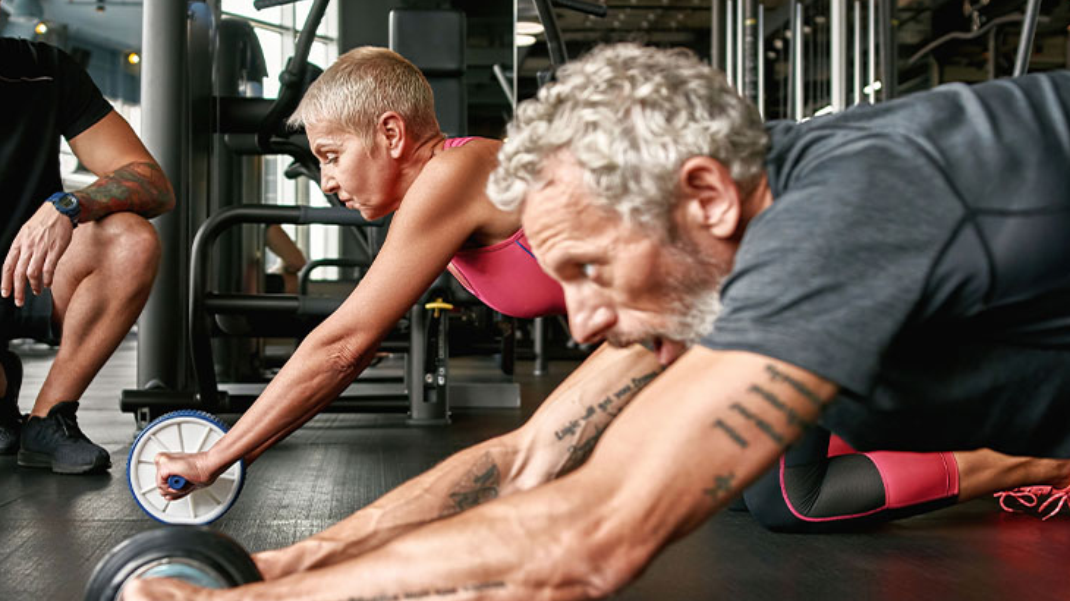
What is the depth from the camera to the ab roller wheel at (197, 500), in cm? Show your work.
Opposite edges: (126, 467), (245, 467)
Actual size across the line of sight ≈ 18.9 cm
Size in pixels = 245 − 126 = 119 px
Focal length ≈ 1120 px
Depth = focal length × actual size ÷ size in pixels = 1120 × 18.9 ÷ 119 = 177.9 cm
